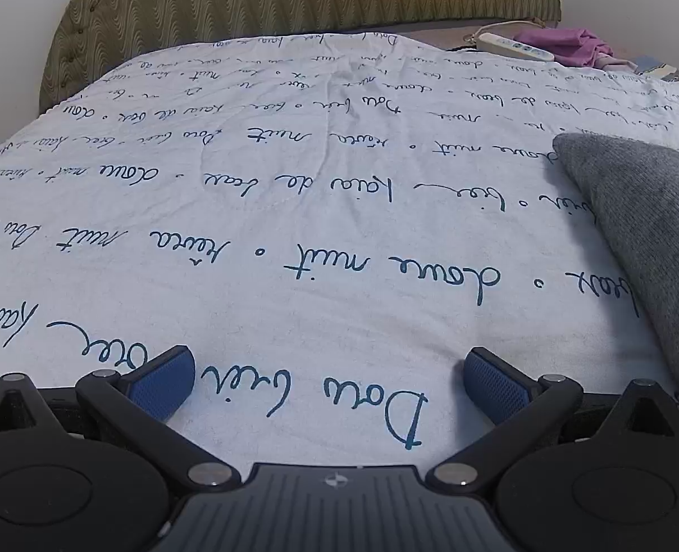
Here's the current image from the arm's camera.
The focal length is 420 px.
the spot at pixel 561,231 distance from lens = 0.197 meters
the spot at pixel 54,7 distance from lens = 0.511 meters
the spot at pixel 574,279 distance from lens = 0.170 meters
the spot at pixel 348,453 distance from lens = 0.116 meters
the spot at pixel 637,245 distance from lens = 0.151 meters
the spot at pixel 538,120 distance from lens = 0.322 meters
